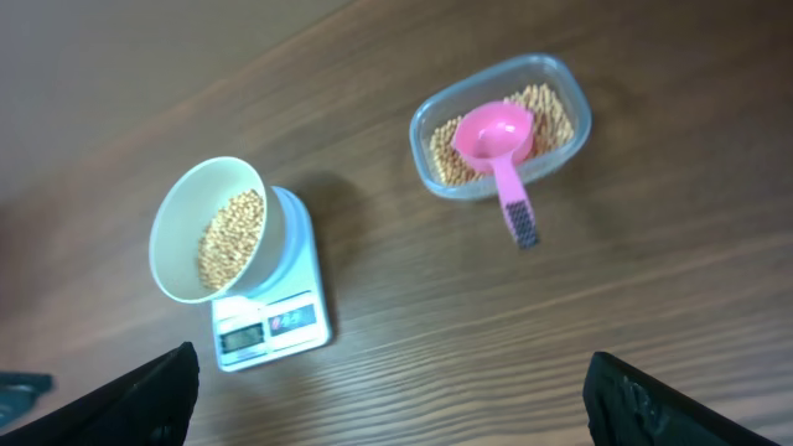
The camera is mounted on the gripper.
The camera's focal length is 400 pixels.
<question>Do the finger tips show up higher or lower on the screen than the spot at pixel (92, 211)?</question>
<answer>Lower</answer>
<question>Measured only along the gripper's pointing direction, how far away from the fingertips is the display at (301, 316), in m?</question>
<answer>About 0.297m</answer>
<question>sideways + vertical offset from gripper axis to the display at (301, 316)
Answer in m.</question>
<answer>Left by 0.105m / down by 0.214m</answer>
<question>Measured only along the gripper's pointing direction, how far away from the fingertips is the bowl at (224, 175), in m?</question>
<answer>About 0.391m</answer>
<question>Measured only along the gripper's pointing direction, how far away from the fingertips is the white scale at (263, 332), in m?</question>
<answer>About 0.301m</answer>
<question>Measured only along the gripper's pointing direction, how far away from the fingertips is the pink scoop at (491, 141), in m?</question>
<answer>About 0.336m</answer>
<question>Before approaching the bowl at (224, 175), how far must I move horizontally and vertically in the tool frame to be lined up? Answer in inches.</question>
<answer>Left by 8.1in / down by 3.1in</answer>
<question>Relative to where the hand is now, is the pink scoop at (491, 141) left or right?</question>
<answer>Right</answer>
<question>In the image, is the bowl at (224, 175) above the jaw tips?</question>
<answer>Yes</answer>
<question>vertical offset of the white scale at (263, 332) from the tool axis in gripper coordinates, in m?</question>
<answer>Down by 0.241m</answer>
